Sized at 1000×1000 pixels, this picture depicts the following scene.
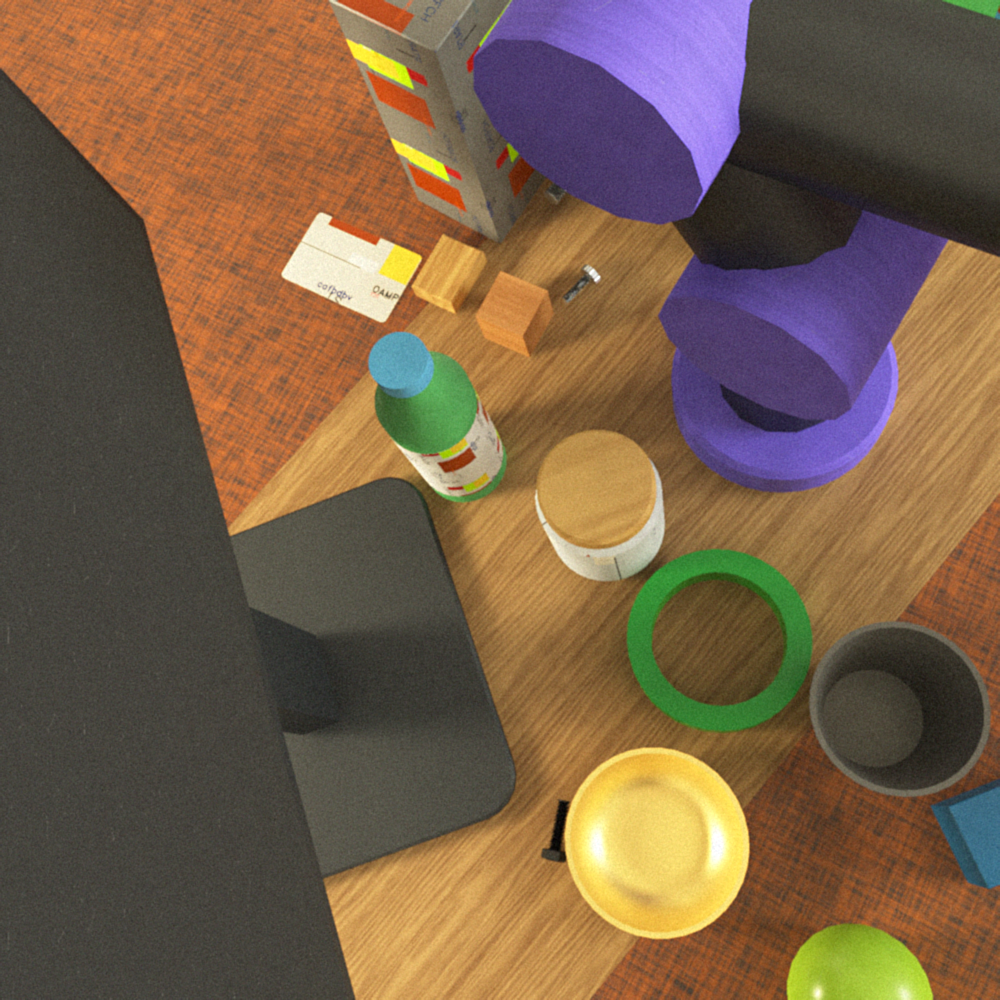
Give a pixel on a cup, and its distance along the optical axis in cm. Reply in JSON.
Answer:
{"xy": [900, 709], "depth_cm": 60.4}

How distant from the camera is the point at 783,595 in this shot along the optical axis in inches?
24.07

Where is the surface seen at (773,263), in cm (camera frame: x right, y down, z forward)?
(11.6, -10.0, 45.7)

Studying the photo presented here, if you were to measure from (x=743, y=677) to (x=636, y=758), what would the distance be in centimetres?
8.1

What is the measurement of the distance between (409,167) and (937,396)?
0.361 metres

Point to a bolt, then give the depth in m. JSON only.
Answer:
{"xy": [585, 279], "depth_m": 0.699}

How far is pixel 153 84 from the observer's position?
0.809 metres

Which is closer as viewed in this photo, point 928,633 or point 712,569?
point 928,633

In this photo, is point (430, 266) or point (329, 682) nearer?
point (329, 682)

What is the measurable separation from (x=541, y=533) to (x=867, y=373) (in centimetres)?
24.4

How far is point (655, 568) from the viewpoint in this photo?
65.2cm

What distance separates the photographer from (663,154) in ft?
1.246

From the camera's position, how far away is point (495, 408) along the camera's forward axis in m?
0.696

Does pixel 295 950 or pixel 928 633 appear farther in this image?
pixel 928 633

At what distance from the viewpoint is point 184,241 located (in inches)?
30.25

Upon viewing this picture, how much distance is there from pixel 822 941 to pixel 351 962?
26.4cm

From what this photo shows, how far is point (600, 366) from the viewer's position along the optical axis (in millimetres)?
691

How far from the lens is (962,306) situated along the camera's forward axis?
66.3 centimetres

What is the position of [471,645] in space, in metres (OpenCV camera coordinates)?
(-0.017, 0.088, 0.649)
